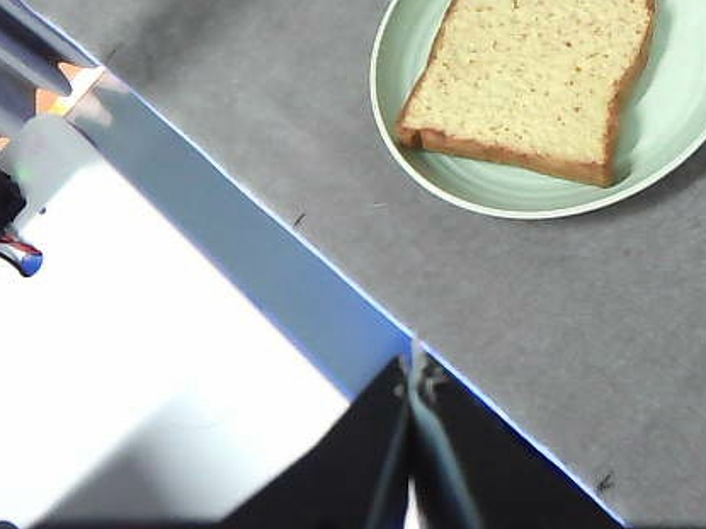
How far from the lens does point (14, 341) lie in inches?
19.85

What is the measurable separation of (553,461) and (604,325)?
0.07 m

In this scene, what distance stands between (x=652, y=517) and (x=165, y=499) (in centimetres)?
24.8

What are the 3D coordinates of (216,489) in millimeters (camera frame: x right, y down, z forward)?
(-70, 117, 414)

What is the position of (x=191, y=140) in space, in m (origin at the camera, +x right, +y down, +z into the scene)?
(-0.104, -0.080, 0.502)

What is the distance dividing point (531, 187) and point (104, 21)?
362 millimetres

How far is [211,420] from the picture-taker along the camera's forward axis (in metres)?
0.43

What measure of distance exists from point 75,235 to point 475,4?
292mm

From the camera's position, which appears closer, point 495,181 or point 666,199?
point 666,199

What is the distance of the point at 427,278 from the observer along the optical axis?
403 millimetres

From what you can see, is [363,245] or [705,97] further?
[363,245]

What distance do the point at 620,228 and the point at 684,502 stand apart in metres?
0.13

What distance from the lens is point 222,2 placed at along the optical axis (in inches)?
21.03

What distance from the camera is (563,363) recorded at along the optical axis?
357 millimetres

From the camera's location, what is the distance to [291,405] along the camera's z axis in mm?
411

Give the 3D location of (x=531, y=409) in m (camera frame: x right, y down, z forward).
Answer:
(0.084, 0.068, 0.357)

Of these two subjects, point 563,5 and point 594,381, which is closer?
point 594,381

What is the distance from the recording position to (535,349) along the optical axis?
365mm

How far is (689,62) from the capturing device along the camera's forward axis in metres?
0.37

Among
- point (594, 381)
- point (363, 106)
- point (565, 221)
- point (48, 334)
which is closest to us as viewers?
point (594, 381)

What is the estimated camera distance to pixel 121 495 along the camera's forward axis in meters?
0.44

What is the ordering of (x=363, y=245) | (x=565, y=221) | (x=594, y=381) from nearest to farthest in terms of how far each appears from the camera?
(x=594, y=381) < (x=565, y=221) < (x=363, y=245)

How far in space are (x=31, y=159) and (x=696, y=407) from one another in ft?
1.50
